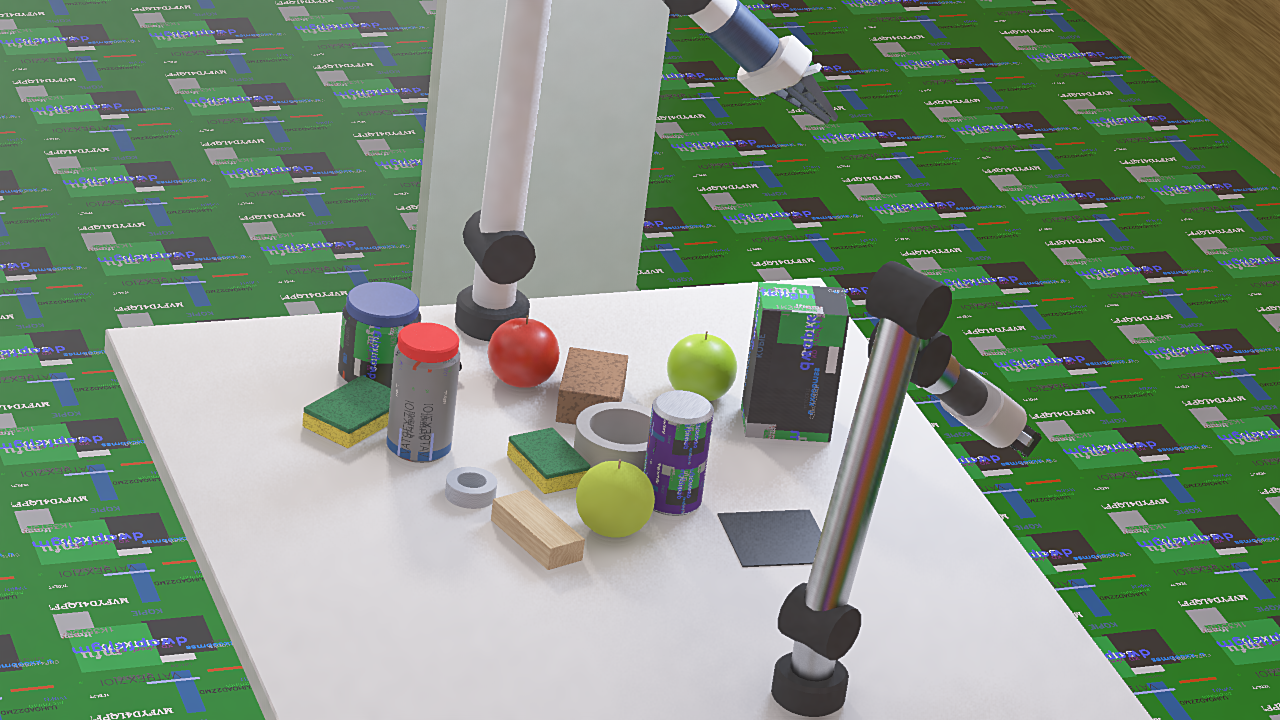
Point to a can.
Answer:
(678, 451)

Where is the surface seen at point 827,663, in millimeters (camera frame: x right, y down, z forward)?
(186, 301, 3899)

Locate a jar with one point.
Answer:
[423, 392]

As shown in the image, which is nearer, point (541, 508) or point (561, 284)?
point (541, 508)

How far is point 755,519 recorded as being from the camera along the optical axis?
166.18 inches

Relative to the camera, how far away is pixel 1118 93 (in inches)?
292.20

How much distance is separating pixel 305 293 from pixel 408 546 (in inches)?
92.38

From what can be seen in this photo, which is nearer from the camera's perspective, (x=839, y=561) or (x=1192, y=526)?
(x=839, y=561)

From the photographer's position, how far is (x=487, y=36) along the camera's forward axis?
5.927 m

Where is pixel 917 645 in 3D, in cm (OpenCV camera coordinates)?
(28.6, 29.4, 404.5)

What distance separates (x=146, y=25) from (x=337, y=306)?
107.4 cm

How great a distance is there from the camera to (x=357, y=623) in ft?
13.023

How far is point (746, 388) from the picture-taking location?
439.0 centimetres

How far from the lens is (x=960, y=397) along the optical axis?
393.3cm

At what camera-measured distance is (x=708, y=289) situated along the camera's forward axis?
15.304 ft

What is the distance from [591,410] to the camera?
4293 millimetres

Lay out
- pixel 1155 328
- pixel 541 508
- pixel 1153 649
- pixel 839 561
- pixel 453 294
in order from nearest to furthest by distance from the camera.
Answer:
pixel 839 561, pixel 541 508, pixel 1153 649, pixel 453 294, pixel 1155 328

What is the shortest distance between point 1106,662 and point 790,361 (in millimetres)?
520

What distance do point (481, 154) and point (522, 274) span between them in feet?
5.177
